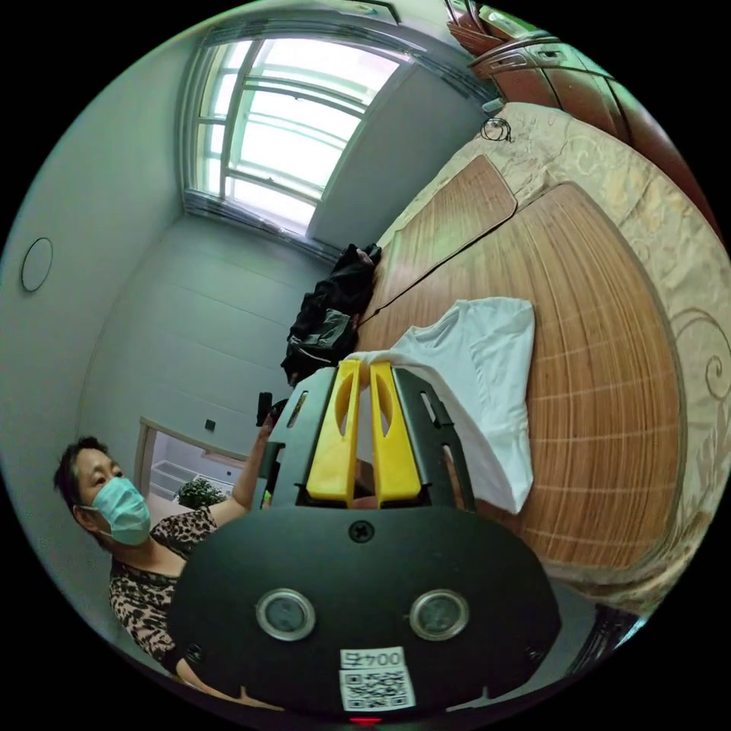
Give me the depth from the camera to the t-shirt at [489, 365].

Around 44.4cm.

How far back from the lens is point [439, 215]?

Around 89.3cm.

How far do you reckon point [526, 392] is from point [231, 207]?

Around 380.6cm.

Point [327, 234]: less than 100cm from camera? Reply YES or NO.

NO.

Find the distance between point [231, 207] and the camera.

Around 217.2cm.

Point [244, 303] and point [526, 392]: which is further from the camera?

Point [244, 303].

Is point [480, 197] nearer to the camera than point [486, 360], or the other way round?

Point [486, 360].

